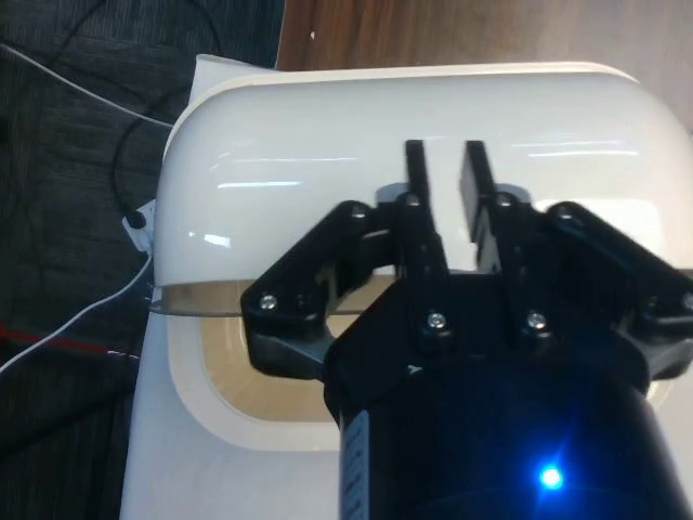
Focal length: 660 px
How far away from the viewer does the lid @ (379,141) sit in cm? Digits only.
36

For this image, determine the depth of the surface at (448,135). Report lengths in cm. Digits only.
36

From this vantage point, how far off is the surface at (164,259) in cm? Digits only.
35

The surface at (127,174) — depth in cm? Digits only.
146

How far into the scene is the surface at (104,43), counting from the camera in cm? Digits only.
145

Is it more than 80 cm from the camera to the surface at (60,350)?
yep

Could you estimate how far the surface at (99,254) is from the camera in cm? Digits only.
147

